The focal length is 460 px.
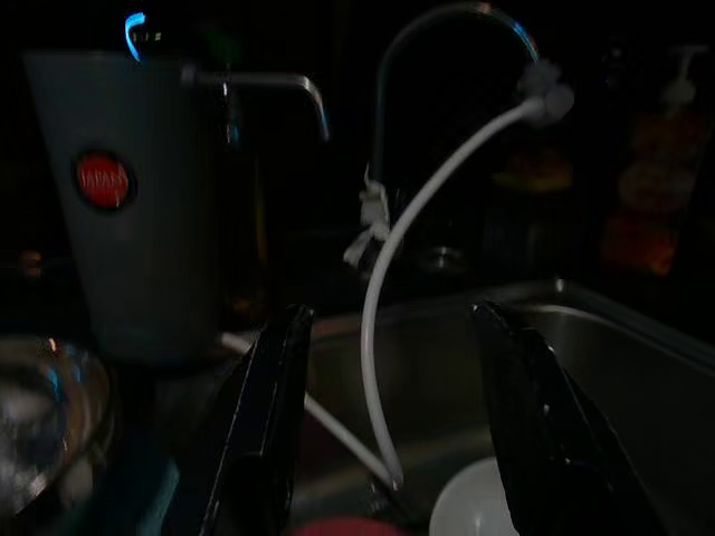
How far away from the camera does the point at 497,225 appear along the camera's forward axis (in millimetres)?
615

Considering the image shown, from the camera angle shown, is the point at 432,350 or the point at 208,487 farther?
the point at 432,350

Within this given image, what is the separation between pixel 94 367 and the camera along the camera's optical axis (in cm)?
24.3

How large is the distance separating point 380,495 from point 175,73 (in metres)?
0.458

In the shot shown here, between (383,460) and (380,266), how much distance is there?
15.4 centimetres

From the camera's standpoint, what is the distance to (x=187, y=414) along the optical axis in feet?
1.257

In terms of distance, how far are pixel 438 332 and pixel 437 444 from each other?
0.146 meters

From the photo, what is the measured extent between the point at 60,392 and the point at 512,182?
1.730 feet

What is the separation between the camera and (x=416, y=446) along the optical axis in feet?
1.773

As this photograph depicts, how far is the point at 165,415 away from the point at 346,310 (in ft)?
0.672

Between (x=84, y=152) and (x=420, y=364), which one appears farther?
(x=420, y=364)

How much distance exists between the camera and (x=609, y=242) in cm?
60.0

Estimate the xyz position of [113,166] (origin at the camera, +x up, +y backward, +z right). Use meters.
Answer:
(0.069, -0.314, -0.175)

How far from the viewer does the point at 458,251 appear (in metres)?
0.610

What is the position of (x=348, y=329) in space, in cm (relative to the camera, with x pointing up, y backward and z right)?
(-6.9, -48.3, -1.5)

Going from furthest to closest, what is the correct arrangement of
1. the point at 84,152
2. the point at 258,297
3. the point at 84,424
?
the point at 258,297 → the point at 84,152 → the point at 84,424

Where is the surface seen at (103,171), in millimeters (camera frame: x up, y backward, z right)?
(66, -315, -182)

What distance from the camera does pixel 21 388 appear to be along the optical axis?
9.56 inches

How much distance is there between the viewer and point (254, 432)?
67mm

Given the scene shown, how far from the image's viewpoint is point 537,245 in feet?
1.971

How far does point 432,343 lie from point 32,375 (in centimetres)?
38.0

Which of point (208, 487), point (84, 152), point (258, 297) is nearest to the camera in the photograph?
point (208, 487)

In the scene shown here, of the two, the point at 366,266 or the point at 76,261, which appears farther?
the point at 366,266
